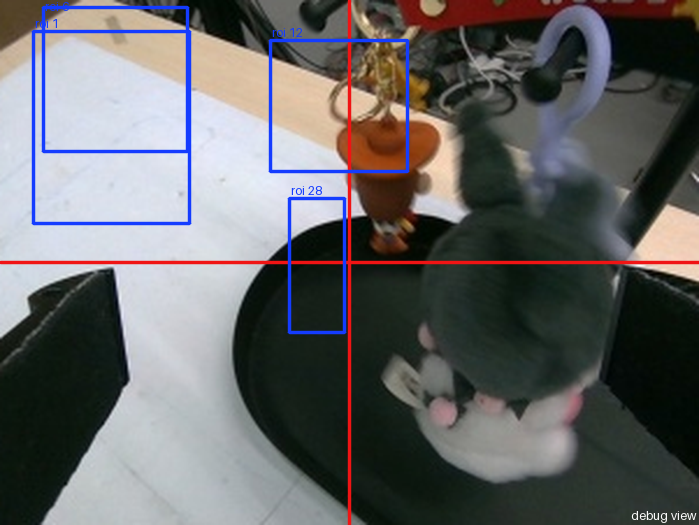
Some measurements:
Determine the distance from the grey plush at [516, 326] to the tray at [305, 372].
15.9 centimetres
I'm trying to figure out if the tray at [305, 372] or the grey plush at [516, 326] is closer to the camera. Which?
the grey plush
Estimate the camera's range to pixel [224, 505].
24.0 centimetres
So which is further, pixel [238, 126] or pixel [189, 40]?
pixel [189, 40]
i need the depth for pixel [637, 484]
23.7 centimetres
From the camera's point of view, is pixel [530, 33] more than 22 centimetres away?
no
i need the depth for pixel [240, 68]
46.5 centimetres
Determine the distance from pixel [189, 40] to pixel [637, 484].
50.9 centimetres
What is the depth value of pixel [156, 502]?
24.1 centimetres
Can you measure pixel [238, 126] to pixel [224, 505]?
27.7 centimetres
